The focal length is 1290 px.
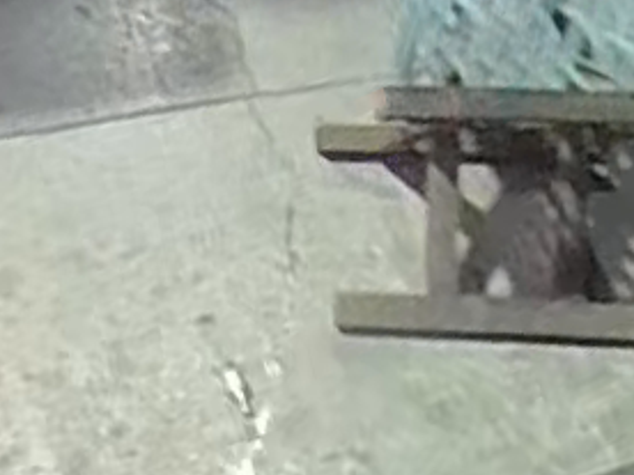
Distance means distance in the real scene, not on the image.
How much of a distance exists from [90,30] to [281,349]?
0.459 meters

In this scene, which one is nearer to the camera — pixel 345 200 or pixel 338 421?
pixel 338 421

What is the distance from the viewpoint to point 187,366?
100.4 centimetres

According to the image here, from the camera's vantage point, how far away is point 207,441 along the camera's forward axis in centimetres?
96.0

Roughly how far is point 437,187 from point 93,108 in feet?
1.218

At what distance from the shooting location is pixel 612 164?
1.152 metres

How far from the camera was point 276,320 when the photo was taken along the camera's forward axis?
41.09 inches

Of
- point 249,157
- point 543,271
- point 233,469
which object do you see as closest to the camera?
point 233,469

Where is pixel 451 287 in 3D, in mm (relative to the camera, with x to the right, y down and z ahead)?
(110, 41, 1064)

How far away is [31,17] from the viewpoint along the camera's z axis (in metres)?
1.314

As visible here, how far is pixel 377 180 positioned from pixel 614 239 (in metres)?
0.214

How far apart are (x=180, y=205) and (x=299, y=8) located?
0.308m

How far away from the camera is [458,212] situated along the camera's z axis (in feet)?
3.546

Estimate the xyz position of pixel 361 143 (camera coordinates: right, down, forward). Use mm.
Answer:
(41, -86, 1179)

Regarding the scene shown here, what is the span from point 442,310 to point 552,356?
0.308ft

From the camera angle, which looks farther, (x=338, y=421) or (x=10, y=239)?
(x=10, y=239)

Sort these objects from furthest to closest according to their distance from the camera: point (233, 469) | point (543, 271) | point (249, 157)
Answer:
point (249, 157)
point (543, 271)
point (233, 469)

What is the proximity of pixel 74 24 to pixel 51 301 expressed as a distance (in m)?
0.375

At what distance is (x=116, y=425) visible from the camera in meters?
0.963

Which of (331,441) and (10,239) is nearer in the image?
(331,441)

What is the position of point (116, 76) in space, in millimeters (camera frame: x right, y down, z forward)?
(-199, -159, 1265)

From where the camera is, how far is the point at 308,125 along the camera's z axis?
1211 mm

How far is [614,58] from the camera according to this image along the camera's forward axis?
3.129 feet
